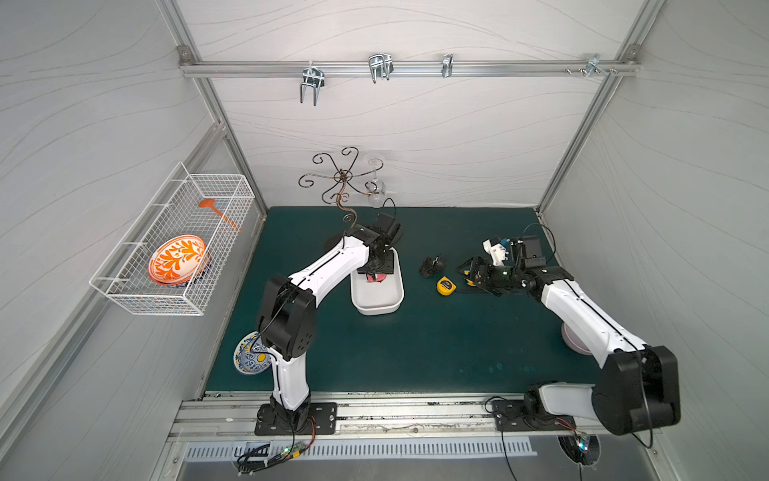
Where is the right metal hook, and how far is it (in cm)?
(594, 58), 78.0 cm
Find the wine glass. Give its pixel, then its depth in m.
(377, 191), 0.971 m
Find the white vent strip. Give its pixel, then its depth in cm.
(196, 448), 70.6 cm
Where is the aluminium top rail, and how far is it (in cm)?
(299, 68), 79.5 cm
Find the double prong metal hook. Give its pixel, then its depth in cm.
(313, 75), 79.5 cm
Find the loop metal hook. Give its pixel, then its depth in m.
(381, 65), 0.779 m
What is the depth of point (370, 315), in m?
0.925
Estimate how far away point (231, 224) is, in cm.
70.7
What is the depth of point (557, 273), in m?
0.615
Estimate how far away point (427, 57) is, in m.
0.830
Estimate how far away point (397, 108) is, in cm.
93.2
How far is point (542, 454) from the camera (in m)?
0.706
